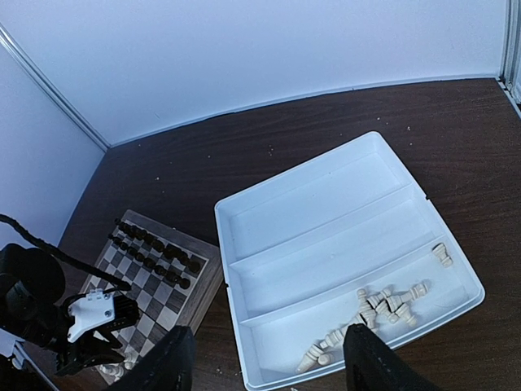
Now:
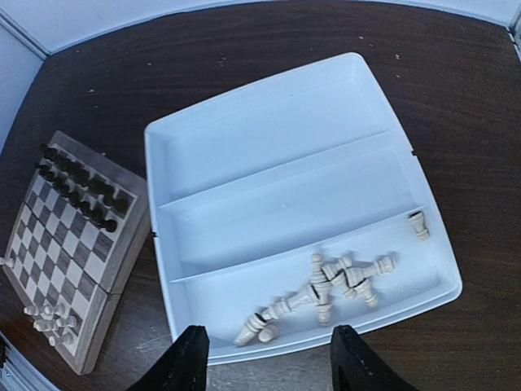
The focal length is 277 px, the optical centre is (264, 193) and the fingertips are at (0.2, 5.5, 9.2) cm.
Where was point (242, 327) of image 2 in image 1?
[303, 357]
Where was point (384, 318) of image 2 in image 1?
[420, 330]
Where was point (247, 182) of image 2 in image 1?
[300, 240]
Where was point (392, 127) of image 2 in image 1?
[409, 183]
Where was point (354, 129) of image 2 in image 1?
[381, 192]
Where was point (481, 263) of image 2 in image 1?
[501, 277]
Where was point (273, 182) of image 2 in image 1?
[321, 240]
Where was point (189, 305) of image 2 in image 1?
[255, 346]
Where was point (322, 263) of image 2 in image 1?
[367, 296]
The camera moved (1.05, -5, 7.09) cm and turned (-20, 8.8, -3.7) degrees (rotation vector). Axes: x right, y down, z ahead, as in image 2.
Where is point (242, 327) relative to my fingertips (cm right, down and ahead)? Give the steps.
Match in image 1: (303, 357)
Lens distortion: too large to triangulate
Depth ≈ 24.8 cm
Right of the camera ≈ -2.1 cm
Down from the camera ≈ 13.0 cm
Offset = (right, down, depth) - fingertips = (-2.1, 13.0, 24.8) - (0.2, 5.5, 9.2) = (-2.3, 7.5, 15.6) cm
Would the fingertips close on that exact spot? no
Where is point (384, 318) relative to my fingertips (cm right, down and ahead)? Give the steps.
Match in image 1: (420, 330)
Lens distortion: too large to triangulate
Depth ≈ 20.2 cm
Right of the camera ≈ 10.1 cm
Down from the camera ≈ 10.6 cm
Offset = (right, down, depth) - fingertips = (10.1, 10.6, 20.2) - (0.2, 5.5, 9.2) = (9.9, 5.1, 11.0) cm
Would the fingertips close on that exact spot? no
